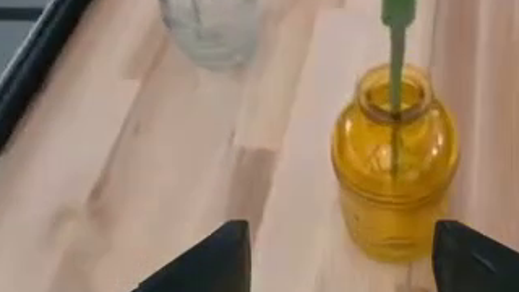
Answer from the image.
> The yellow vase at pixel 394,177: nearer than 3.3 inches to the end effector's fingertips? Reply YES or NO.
NO
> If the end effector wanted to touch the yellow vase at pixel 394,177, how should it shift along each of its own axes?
right by 1.5 inches, down by 1.5 inches and forward by 5.3 inches
